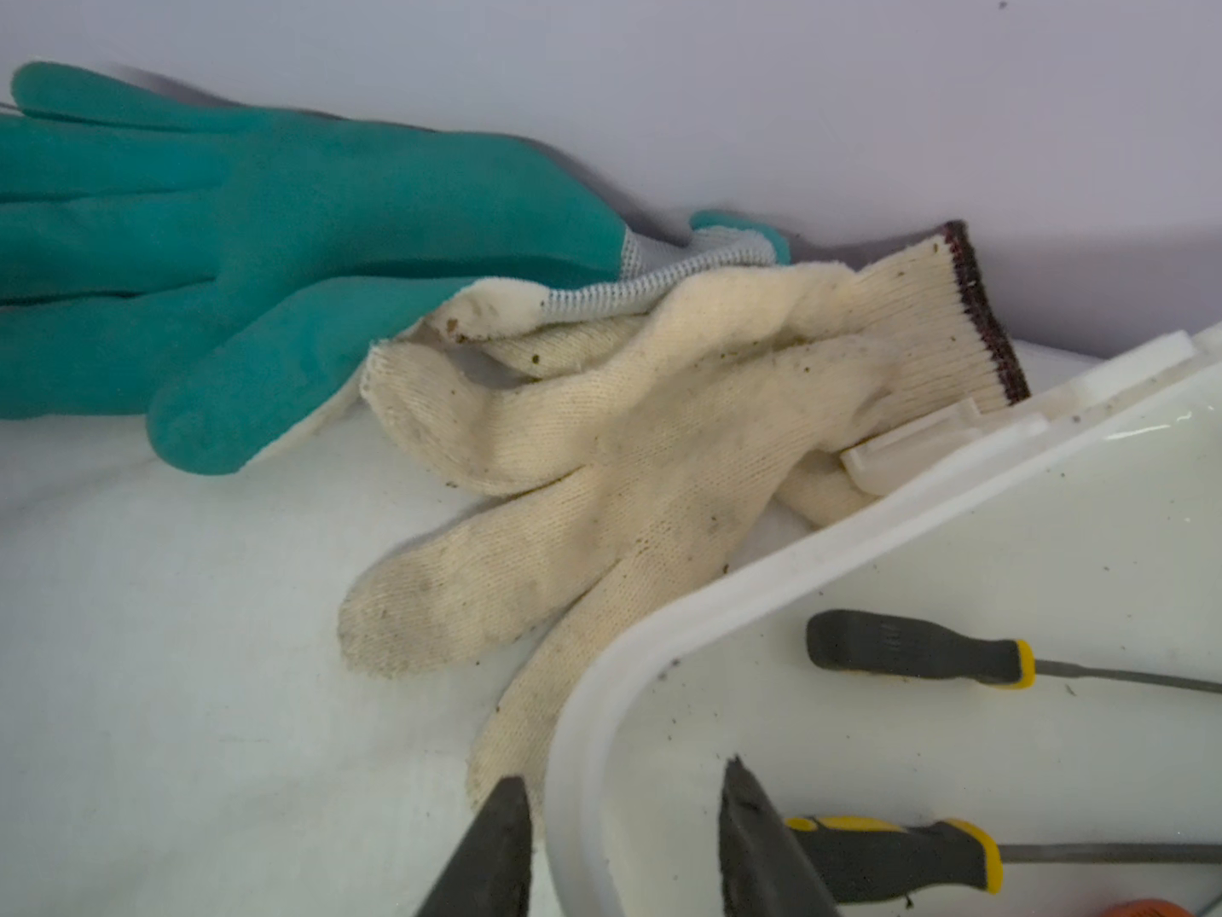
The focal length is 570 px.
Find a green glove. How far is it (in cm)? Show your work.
Location: (234, 246)
Opposite edges: (264, 448), (318, 116)
Apparent size = √((318 − 264)² + (448 − 116)²) = 336 px
Real size ≈ 8.9 cm
Depth = focal length × real size ÷ apparent size = 570 × 8.9 ÷ 336 = 15.1 cm
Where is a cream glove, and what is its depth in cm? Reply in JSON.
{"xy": [634, 458], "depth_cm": 16.1}
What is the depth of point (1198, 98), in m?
0.164
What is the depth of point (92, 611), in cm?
14.0
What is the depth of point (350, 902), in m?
0.132
